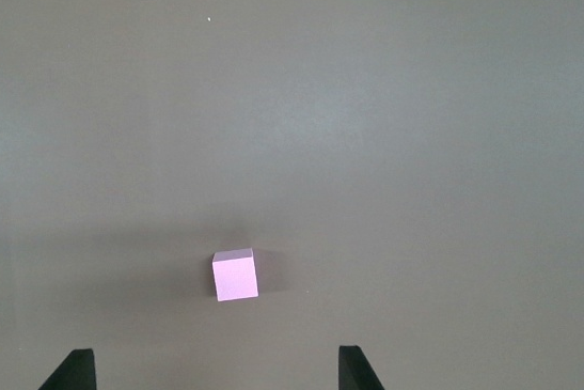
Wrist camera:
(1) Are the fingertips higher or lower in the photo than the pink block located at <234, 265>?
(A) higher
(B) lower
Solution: (B)
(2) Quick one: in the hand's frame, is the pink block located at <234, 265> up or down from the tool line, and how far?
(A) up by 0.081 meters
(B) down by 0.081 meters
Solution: (B)
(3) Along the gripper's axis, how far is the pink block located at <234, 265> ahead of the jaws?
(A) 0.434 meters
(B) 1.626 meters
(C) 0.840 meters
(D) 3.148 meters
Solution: (A)
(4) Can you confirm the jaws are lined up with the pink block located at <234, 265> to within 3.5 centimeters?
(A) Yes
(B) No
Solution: (B)
